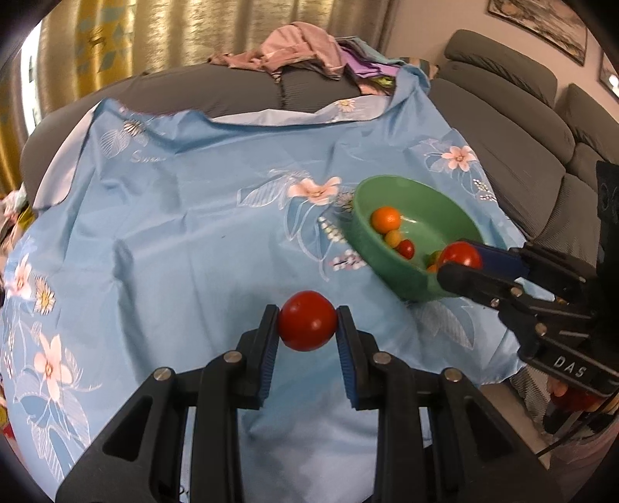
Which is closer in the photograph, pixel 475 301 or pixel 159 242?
pixel 475 301

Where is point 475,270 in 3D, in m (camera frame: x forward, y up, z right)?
(0.106, -0.010, 0.090)

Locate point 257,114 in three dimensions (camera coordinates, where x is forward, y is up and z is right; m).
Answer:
(0.522, 0.353, -0.134)

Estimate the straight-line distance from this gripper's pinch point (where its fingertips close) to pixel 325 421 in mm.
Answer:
114

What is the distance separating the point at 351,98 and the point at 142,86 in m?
0.614

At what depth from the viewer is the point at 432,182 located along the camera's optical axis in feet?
1.836

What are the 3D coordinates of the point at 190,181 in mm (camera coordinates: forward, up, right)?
(376, 130, -217)

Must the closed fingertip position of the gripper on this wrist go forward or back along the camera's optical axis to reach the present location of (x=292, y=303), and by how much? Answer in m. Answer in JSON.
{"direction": "back", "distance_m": 0.021}

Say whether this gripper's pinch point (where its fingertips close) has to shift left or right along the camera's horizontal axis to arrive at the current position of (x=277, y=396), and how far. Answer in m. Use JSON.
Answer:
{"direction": "left", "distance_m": 0.030}

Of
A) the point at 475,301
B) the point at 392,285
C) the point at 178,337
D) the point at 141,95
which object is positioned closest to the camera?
the point at 475,301

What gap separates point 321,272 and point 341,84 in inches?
25.24

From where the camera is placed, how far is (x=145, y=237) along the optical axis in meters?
0.267

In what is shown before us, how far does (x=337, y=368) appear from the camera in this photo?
210 millimetres

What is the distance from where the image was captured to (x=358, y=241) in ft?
0.932

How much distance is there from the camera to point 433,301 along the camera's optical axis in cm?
28.8

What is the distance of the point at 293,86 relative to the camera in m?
0.551

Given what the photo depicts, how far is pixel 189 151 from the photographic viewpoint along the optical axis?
47.0cm

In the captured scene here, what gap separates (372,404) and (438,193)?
1.223ft

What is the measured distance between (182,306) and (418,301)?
284mm

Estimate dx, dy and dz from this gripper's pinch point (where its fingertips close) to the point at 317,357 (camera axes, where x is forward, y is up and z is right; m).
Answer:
(0.093, -0.071, 0.008)

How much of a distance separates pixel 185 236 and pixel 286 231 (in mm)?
145

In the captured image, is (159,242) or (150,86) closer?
(159,242)

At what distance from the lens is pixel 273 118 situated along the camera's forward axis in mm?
541

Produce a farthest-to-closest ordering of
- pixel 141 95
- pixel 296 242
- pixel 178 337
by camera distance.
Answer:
pixel 141 95 → pixel 296 242 → pixel 178 337

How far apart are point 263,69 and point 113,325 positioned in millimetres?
668

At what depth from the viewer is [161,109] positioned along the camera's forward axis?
1.262ft
